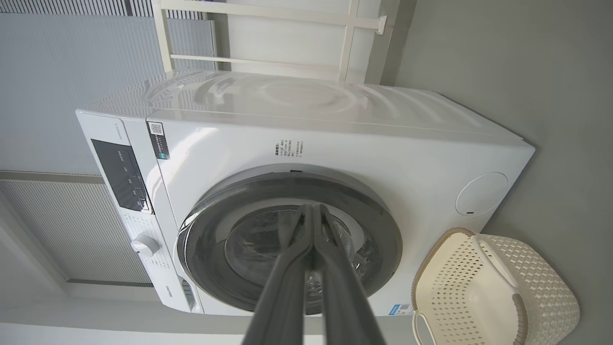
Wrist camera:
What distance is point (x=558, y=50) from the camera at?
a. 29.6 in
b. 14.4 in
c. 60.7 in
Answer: b.
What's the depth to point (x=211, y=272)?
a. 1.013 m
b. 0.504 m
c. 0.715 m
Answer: b.
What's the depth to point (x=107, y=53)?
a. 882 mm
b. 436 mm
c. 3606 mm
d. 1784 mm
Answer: a.
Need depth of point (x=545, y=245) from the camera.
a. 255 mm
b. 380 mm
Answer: b.
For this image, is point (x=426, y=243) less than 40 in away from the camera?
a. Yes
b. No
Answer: a.
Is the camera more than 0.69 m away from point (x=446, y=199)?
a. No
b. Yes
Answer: a.
